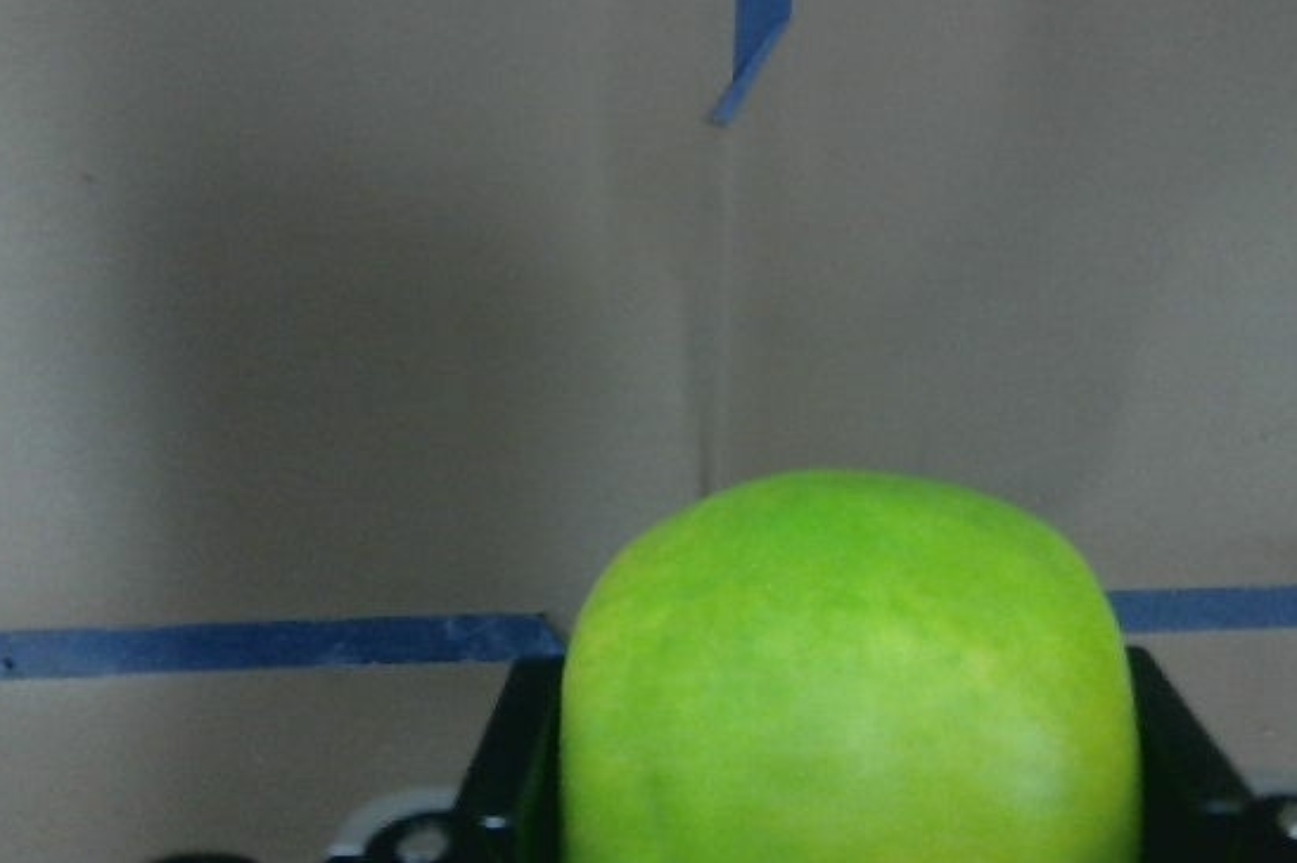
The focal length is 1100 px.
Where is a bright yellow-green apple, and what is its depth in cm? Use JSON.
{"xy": [835, 667], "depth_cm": 13.2}
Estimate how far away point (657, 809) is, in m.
0.129
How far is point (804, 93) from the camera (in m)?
0.187
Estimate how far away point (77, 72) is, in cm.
17.4
